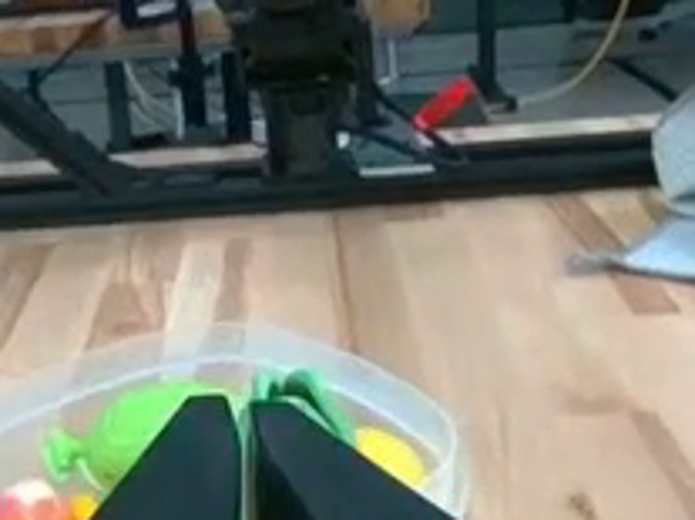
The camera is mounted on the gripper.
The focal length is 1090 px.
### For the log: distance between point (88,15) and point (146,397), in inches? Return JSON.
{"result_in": 59.5}

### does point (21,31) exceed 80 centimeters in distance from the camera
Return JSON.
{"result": true}

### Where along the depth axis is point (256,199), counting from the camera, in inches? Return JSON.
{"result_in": 30.0}

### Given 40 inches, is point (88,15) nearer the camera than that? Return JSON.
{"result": false}

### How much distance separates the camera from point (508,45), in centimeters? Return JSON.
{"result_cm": 437.5}

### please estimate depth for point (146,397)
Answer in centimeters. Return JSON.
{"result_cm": 40.4}

